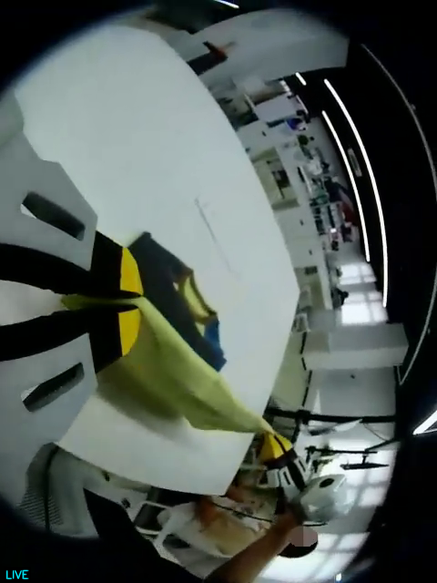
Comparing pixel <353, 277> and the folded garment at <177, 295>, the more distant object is pixel <353, 277>.
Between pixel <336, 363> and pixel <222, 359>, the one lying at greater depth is pixel <336, 363>.
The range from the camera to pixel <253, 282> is 25.8 inches.
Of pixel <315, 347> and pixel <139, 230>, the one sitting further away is pixel <315, 347>.
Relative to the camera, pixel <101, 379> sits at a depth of 9.1 inches.
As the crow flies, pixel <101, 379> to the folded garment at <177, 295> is 8.3 inches.
